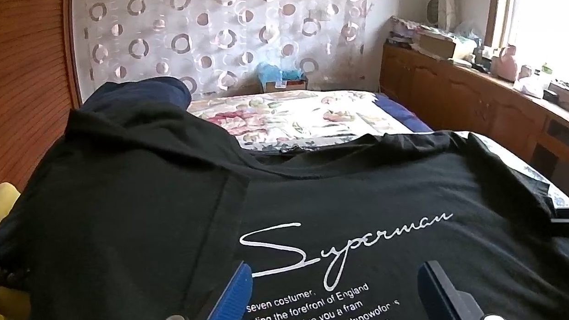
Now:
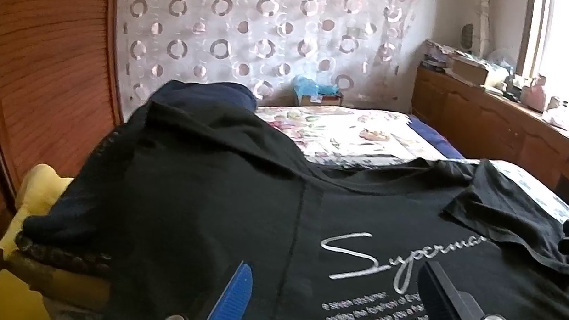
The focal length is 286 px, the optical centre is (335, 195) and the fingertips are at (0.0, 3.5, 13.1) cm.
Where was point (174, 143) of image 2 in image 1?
[89, 148]
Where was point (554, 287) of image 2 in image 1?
[528, 269]
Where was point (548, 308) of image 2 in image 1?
[519, 295]
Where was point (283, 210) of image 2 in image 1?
[196, 207]
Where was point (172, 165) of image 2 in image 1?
[82, 171]
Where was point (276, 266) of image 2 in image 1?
[181, 270]
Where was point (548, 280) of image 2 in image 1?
[519, 261]
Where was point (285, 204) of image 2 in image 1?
[201, 200]
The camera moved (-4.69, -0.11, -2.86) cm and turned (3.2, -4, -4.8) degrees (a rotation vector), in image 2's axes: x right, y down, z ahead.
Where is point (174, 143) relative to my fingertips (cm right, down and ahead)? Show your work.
Same point in image 1: (89, 148)
Lens distortion: too large to triangulate
Depth: about 20.0 cm
Right of the camera: about -12.9 cm
Down from the camera: about -4.2 cm
From the fingertips = (right, down, depth) - fingertips = (-12.9, -4.2, 20.0) - (0.0, 3.5, 13.1) = (-12.9, -7.7, 6.9) cm
Would closing now pinch that exact spot? no
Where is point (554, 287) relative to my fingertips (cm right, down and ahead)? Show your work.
Same point in image 1: (528, 269)
Lens distortion: too large to triangulate
Depth: about 21.5 cm
Right of the camera: about 22.4 cm
Down from the camera: about 9.4 cm
From the fingertips = (right, down, depth) - fingertips = (22.4, 9.4, 21.5) - (0.0, 3.5, 13.1) = (22.4, 5.9, 8.4) cm
Would closing now pinch that exact spot? no
